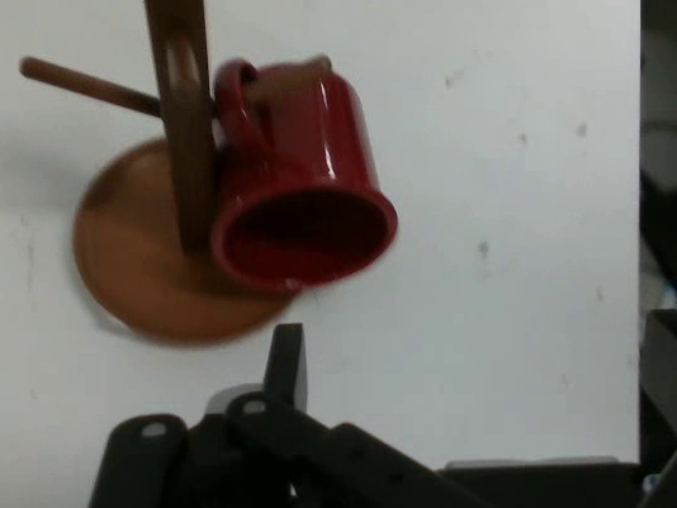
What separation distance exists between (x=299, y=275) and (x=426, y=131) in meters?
0.181

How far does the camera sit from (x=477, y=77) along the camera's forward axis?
59.8 cm

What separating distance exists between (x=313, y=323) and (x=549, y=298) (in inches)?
6.40

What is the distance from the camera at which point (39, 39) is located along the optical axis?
553 mm

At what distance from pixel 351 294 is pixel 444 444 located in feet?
0.362

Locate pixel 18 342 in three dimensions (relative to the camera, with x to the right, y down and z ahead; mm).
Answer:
(-187, 52, 454)

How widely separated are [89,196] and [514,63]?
1.123 ft

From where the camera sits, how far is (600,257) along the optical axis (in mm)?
539

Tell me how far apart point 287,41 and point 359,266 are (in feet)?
0.752

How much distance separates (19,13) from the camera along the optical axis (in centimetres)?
56.1

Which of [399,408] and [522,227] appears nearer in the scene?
[399,408]

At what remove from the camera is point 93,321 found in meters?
0.466

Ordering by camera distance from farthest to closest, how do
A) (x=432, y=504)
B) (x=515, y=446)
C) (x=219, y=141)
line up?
(x=515, y=446) → (x=219, y=141) → (x=432, y=504)

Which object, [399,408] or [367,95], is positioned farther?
[367,95]

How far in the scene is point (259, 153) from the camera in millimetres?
376

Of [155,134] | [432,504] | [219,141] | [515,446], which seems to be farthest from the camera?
[155,134]

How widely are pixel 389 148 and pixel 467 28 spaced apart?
0.140 metres

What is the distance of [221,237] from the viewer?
389 mm

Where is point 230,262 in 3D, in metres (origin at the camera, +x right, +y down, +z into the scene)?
(-0.059, 0.005, 0.414)

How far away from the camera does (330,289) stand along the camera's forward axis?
0.499 m

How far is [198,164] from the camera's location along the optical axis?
389 mm

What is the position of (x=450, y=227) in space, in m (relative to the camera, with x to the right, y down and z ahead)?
(0.078, -0.019, 0.534)
